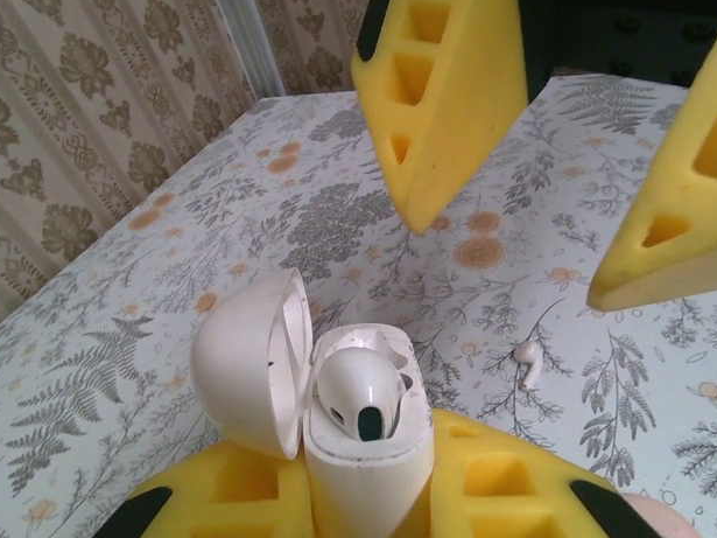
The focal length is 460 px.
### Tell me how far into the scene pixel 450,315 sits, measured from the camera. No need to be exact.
13 inches.

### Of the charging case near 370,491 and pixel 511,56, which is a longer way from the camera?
Pixel 511,56.

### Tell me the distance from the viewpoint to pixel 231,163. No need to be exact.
24 inches.

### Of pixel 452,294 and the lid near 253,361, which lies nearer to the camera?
The lid near 253,361.

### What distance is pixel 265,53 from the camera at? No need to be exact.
30 inches.

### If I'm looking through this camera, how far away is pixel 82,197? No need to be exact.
21 inches.

